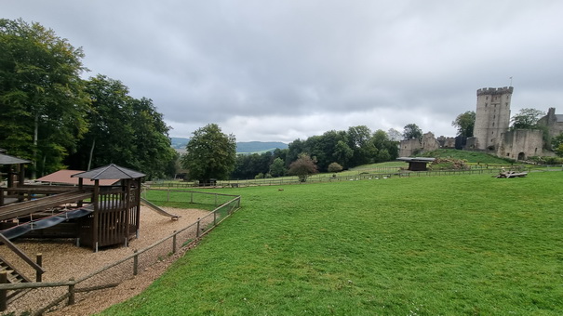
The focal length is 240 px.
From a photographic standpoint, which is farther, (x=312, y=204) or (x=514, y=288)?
(x=312, y=204)

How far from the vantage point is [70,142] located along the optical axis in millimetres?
22094

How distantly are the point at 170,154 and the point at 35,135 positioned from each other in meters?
17.0

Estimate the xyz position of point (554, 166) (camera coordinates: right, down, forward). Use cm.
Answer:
(3674, 119, 3180)

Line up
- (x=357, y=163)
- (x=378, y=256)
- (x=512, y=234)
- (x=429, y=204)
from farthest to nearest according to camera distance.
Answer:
(x=357, y=163)
(x=429, y=204)
(x=512, y=234)
(x=378, y=256)

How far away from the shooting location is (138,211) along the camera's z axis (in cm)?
1095

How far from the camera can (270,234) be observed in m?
10.0

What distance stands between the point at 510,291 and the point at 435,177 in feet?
75.8

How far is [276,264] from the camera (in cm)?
717

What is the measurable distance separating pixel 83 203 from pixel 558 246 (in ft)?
71.4

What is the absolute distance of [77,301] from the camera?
578cm

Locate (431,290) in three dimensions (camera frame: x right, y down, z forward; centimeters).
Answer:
(361, 320, 569)

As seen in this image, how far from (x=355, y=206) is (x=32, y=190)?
15644 millimetres

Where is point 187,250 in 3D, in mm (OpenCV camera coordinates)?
(-3535, 3483, 8875)

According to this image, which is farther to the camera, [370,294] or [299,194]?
[299,194]

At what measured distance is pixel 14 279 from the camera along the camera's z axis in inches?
228

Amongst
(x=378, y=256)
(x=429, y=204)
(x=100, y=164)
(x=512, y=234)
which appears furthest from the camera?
(x=100, y=164)

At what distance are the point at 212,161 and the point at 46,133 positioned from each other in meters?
17.1

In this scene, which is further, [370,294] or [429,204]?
[429,204]

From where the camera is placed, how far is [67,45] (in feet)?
67.4

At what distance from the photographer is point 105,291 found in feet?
20.5

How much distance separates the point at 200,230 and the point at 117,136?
24671mm

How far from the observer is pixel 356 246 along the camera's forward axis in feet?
28.5
